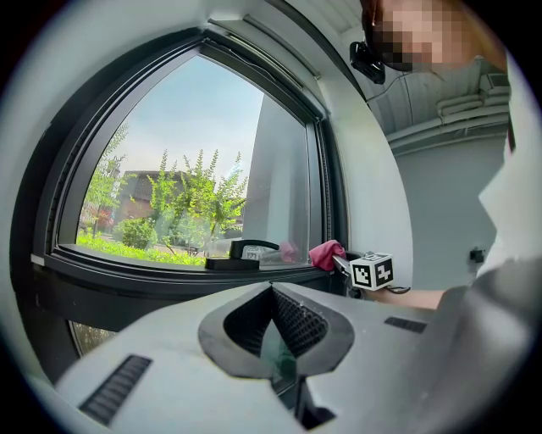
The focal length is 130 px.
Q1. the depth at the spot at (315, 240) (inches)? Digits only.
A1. 18.5

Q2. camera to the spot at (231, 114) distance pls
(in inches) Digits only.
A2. 14.0

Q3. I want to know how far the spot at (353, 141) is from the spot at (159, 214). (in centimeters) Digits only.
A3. 76.2

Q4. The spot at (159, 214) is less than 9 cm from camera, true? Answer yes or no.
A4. No.

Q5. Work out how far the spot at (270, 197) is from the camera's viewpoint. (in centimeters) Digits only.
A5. 44.8

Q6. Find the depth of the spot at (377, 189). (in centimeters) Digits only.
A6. 38.4

